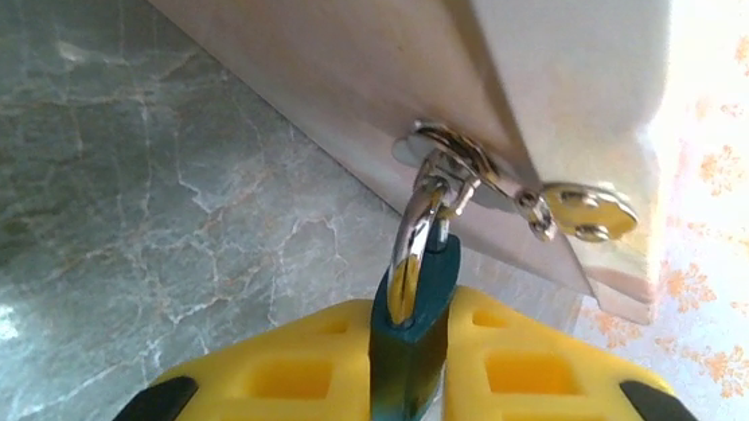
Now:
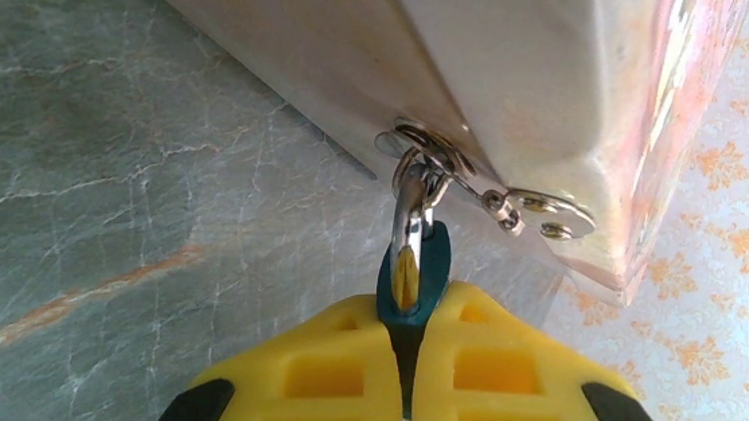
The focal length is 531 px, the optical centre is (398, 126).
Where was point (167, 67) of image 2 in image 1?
[172, 238]
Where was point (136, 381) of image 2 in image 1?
out of view
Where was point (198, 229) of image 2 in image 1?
hidden
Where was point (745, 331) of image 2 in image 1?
out of view
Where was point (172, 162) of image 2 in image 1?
[187, 328]
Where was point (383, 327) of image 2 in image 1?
on the gripper
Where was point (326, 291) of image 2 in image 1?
hidden
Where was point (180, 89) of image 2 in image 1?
[188, 254]
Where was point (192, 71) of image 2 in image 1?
[198, 233]
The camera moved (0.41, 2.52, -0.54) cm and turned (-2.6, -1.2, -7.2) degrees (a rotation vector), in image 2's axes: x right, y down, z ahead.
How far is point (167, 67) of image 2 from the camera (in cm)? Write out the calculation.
Same point in image 1: (172, 238)
Lens distortion: small
Without the rotation = (172, 238) rotated by (2.6, 1.2, 7.2) degrees = (176, 184)
Disparity in y = 184 − 67 = 117 px
Pixels from centre = 184 − 126 = 58 px
Depth = (focal length × move down − pixels from centre × move ahead) ÷ disparity = (531 × 2.52 − 58 × (-0.54)) ÷ 117 = (1338.12 − (-31.32)) ÷ 117 = 1369.44 ÷ 117 = 11.7 cm
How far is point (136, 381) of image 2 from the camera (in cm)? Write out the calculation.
Same point in image 1: out of view, so can't triangulate
Estimated depth ≈ 14.4 cm
